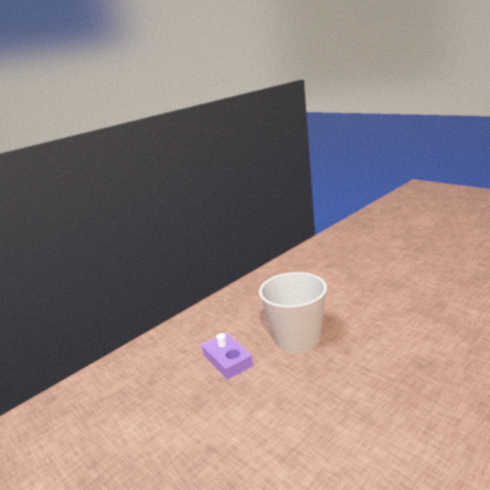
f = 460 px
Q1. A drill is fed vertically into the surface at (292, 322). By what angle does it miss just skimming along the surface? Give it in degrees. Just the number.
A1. 9

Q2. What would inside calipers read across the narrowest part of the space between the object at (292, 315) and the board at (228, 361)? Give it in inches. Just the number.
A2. 1.8

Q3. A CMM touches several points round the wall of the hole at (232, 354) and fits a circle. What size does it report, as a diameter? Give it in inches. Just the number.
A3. 0.8

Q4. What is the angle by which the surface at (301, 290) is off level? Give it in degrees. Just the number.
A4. 80

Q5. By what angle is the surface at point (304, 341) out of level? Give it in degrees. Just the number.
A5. 81

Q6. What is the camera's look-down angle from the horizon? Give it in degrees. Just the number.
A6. 24

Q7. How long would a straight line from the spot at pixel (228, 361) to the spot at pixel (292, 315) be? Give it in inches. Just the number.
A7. 4.1

